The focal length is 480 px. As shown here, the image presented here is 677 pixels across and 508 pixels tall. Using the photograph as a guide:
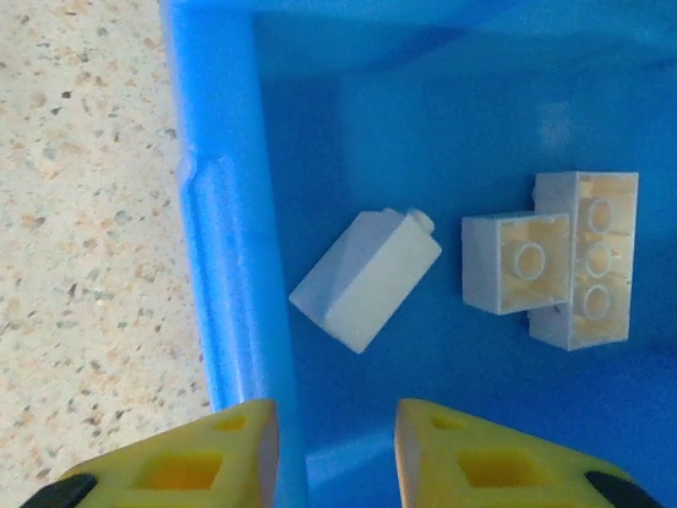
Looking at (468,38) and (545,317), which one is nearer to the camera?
(468,38)

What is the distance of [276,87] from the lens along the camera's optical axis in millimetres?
146

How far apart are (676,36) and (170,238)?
0.592 feet

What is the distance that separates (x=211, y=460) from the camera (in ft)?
0.230

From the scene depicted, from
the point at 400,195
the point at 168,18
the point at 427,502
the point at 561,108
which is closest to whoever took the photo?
the point at 427,502

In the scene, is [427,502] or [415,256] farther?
[415,256]

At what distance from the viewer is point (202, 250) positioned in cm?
11.4

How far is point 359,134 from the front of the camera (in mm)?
158

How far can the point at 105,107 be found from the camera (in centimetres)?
13.1

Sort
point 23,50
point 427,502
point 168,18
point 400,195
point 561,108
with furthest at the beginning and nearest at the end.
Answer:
point 561,108
point 400,195
point 23,50
point 168,18
point 427,502

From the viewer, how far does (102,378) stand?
0.457ft

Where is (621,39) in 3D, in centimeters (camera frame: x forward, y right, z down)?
(15.4, 9.1, -6.9)

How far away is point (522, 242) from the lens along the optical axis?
6.37 inches

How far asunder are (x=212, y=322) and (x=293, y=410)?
31mm

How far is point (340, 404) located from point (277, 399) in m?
0.071

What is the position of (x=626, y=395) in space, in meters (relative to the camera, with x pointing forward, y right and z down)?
(0.186, 0.111, 0.055)

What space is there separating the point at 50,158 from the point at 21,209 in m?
0.016

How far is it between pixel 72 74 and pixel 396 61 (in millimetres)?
91

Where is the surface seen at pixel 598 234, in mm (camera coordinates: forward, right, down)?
(174, 94, -7)

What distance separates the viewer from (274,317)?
0.098m

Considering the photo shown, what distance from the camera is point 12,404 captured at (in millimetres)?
131

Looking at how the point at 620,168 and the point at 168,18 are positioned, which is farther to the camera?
the point at 620,168

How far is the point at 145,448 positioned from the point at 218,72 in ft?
0.214
